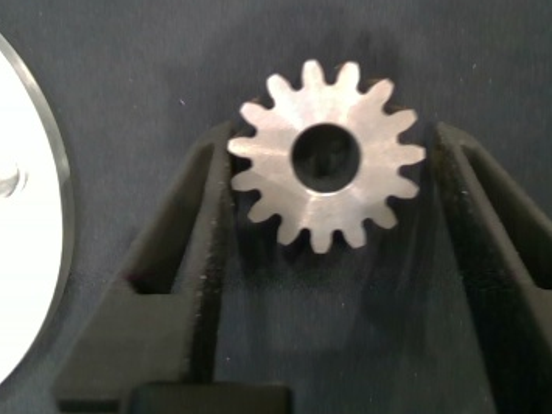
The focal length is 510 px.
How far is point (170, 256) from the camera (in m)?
0.088
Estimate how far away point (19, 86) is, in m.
0.124
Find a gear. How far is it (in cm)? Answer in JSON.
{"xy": [327, 153], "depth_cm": 12.9}
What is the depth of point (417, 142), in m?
0.132
